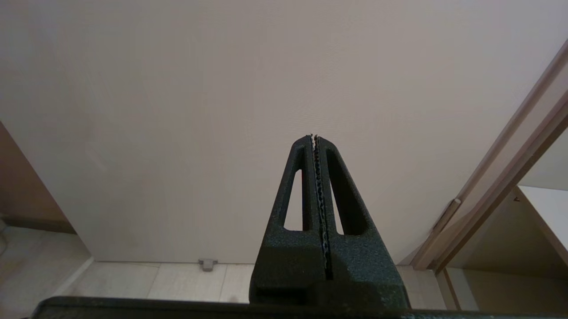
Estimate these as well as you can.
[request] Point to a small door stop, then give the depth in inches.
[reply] (207, 264), 23 inches
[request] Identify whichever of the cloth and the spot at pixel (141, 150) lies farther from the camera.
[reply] Can't see any cloth.
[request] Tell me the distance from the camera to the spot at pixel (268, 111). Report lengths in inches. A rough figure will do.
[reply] 14 inches.
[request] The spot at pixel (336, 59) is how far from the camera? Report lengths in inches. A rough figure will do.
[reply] 12 inches.
